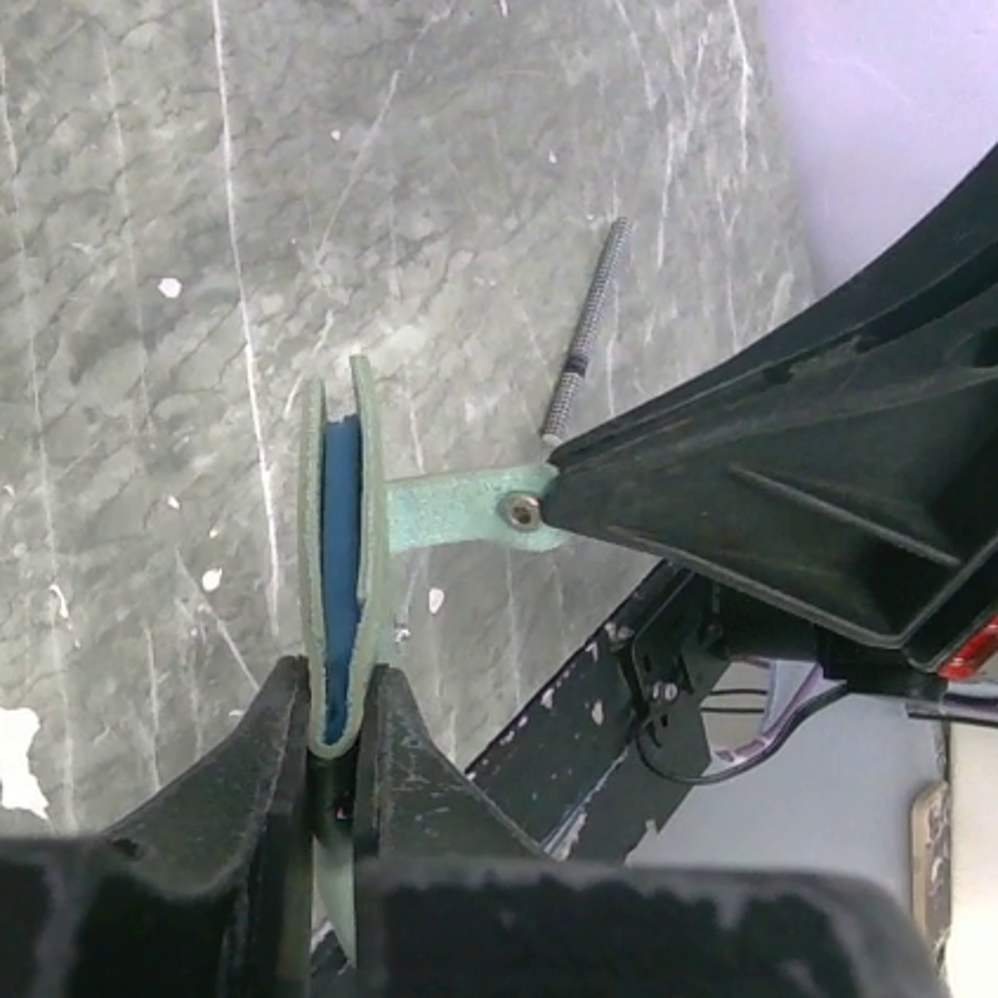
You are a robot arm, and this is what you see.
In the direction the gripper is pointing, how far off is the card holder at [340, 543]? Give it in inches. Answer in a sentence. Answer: The forward offset of the card holder at [340, 543] from the gripper's fingertips along the approach axis is 0.4 in.
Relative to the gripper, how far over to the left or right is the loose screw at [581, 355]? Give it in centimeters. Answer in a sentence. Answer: The left/right displacement of the loose screw at [581, 355] relative to the tool tip is 8.7 cm to the right.
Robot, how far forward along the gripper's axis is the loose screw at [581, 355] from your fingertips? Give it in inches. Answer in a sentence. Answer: The gripper's remaining advance to be level with the loose screw at [581, 355] is 10.9 in.
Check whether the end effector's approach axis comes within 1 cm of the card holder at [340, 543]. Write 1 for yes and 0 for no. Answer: 0
